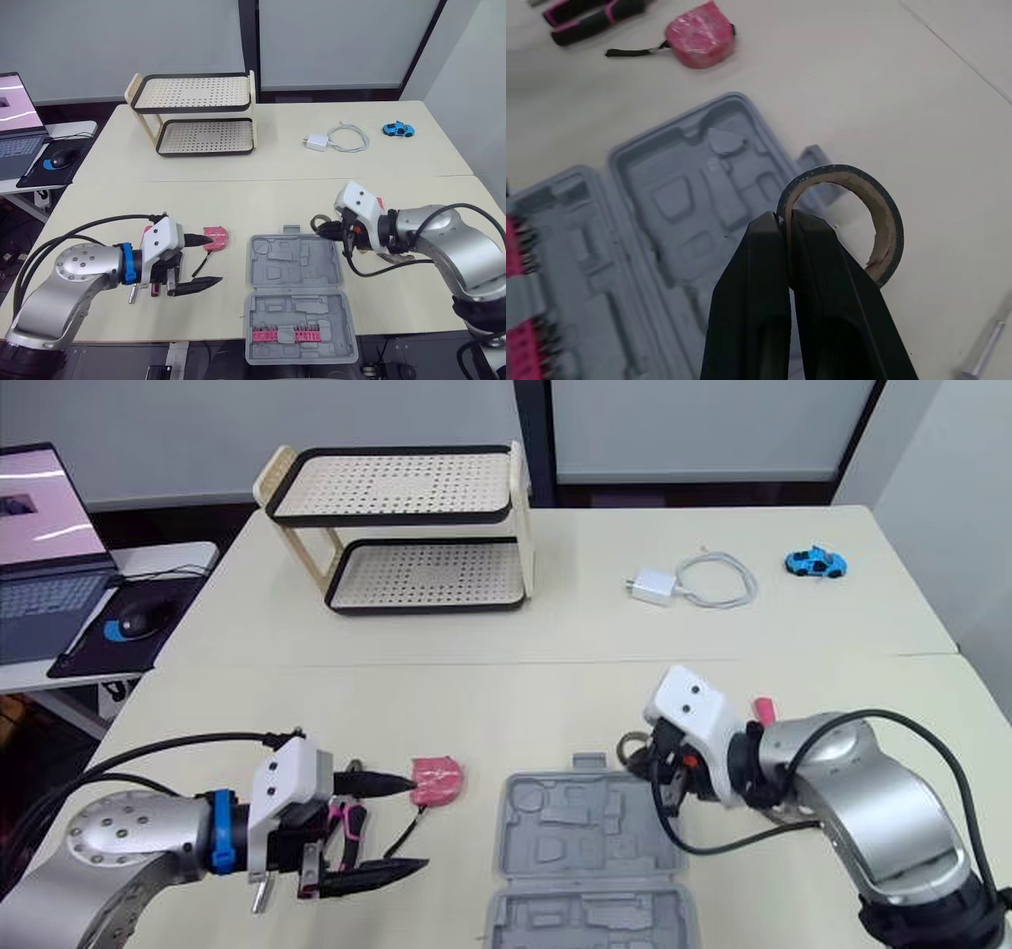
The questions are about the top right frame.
**What depth would a depth sensor at the camera report for the tape roll at (889,238)?**
~0.087 meters.

**dist the slim screwdriver at (982,353) to the tape roll at (889,238)?**
~0.166 meters.

**What depth does the camera see the spot at (662,326) at?**
~0.186 meters.

